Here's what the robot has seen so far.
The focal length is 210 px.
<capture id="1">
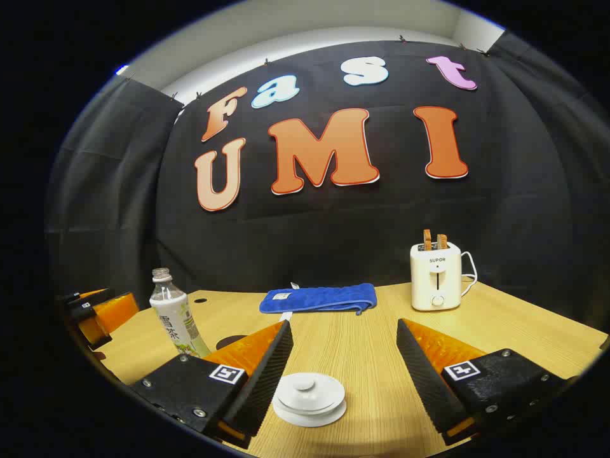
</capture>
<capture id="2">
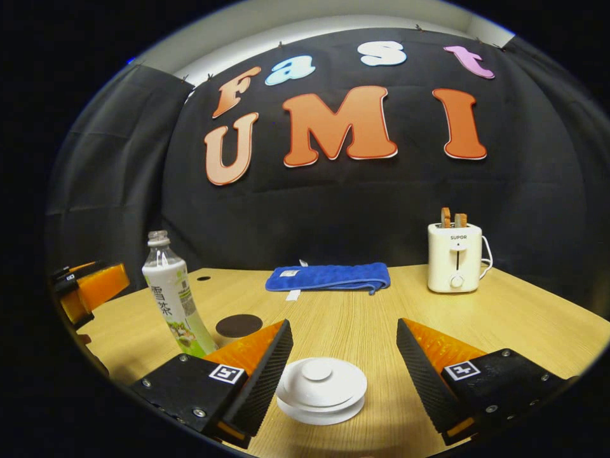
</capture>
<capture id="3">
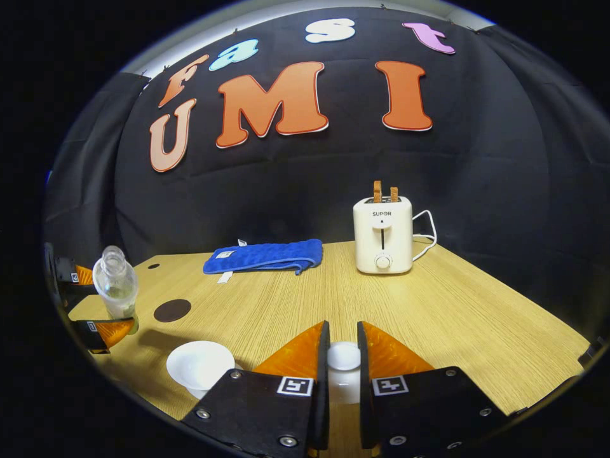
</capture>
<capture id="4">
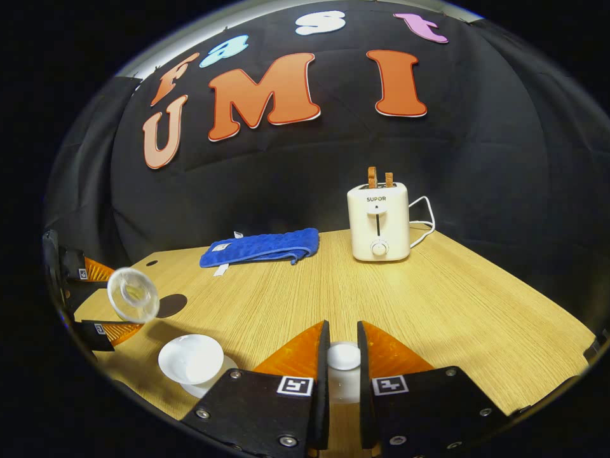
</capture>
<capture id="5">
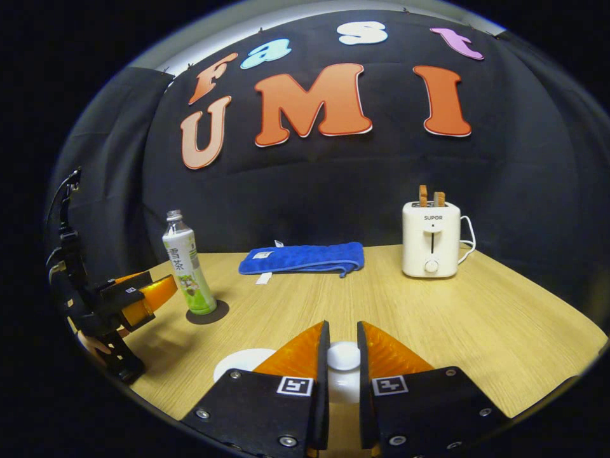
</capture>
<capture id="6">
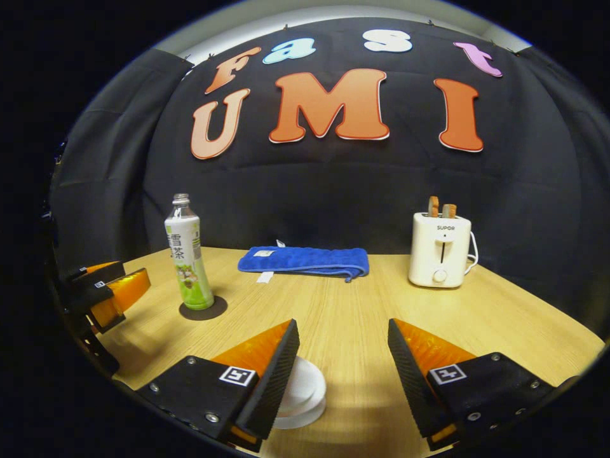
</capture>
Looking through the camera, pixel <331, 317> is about 11.5 in away.
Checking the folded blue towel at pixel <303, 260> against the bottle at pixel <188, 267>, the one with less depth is the bottle.
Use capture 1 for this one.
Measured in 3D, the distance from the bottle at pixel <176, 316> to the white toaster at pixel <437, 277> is 19.5 in.
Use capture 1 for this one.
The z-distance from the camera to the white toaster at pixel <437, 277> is 14.7 in.
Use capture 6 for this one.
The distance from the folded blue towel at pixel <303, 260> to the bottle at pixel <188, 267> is 11.5 in.
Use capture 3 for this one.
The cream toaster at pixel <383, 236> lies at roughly 15.2 in from the camera.
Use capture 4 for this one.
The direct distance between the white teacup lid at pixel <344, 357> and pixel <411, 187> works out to 24.6 in.
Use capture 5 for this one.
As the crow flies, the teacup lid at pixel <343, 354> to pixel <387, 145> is 23.9 in.
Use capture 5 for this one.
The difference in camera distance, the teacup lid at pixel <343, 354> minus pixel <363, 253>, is -19.2 in.
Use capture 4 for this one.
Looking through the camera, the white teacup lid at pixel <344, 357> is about 3.8 in away.
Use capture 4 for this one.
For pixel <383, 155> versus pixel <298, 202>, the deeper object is pixel <298, 202>.
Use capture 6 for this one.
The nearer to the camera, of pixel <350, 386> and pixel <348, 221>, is pixel <350, 386>.
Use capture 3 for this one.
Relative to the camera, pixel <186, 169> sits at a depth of 25.6 in.
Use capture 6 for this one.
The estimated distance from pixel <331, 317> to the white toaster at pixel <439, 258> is 9.9 in.
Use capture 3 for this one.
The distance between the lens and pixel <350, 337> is 9.2 in.
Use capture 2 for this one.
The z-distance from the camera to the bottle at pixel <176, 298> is 7.3 in.
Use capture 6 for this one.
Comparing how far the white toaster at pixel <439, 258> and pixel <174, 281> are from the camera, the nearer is the white toaster at pixel <439, 258>.
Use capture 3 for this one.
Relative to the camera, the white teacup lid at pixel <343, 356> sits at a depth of 3.9 in.
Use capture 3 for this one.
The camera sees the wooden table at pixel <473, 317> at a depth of 7.5 in.
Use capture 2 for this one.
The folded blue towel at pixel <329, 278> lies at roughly 21.1 in from the camera.
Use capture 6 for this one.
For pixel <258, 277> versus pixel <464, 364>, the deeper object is pixel <258, 277>.
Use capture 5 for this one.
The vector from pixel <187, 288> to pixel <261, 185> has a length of 18.4 in.
